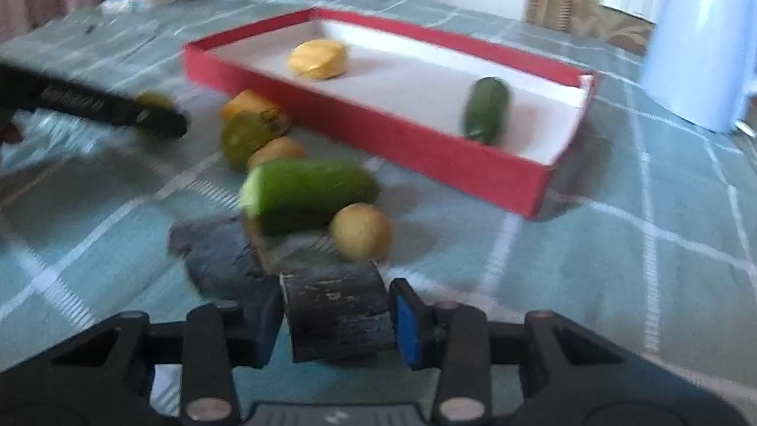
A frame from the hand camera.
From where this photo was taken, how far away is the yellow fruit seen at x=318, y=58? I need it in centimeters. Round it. 36 centimeters
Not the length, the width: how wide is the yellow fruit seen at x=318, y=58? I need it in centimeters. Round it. 5 centimeters
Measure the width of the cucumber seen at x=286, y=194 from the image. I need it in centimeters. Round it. 3 centimeters
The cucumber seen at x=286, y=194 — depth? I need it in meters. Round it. 0.19 meters
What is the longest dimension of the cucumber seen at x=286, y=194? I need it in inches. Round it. 3 inches
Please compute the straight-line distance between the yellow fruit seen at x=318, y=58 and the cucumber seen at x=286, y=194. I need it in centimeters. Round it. 20 centimeters
